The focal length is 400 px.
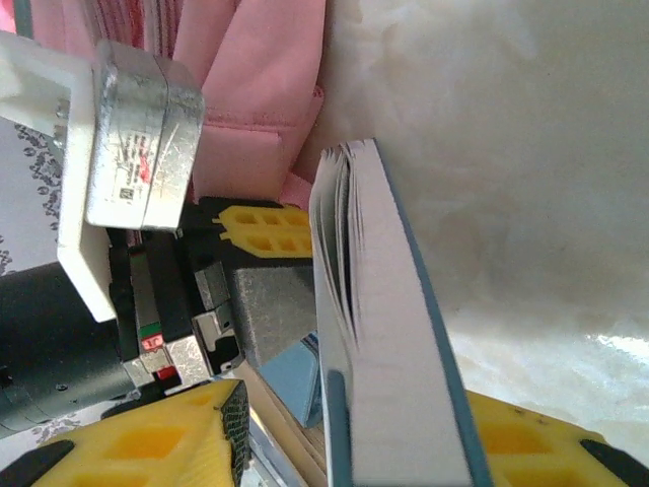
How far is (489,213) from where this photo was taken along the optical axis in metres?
0.133

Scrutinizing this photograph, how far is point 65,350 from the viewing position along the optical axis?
0.426ft

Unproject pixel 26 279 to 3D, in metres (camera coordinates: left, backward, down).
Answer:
(0.106, -0.141, 0.011)

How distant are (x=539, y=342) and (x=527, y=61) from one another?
88 mm

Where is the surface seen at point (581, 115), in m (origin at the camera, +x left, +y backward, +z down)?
(-0.067, -0.104, -0.035)

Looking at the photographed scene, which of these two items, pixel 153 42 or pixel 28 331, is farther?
pixel 153 42

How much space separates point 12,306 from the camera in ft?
0.432

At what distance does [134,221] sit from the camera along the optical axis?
0.114m

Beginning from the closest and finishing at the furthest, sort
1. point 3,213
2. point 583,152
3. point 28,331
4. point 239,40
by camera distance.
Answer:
point 583,152 → point 28,331 → point 239,40 → point 3,213

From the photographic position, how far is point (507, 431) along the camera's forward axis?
71 mm

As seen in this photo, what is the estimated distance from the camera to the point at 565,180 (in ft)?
0.365

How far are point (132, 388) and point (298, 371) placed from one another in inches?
4.89

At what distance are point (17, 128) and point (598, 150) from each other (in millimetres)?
718

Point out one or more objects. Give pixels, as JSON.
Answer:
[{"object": "book", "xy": [385, 335]}]

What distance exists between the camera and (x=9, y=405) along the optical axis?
12.7cm

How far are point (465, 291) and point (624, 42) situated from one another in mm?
89

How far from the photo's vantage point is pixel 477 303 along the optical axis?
0.148m

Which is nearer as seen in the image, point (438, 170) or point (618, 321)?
point (618, 321)
